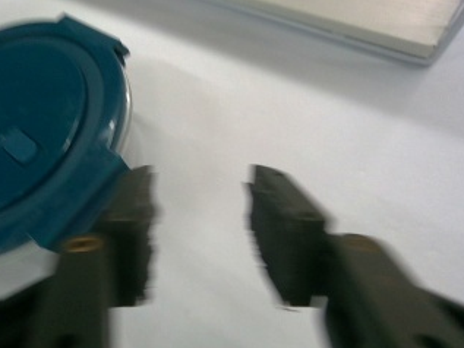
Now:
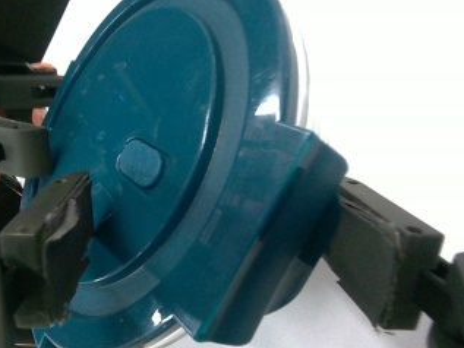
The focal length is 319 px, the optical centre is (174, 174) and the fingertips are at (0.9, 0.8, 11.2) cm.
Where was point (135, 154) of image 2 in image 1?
[16, 140]
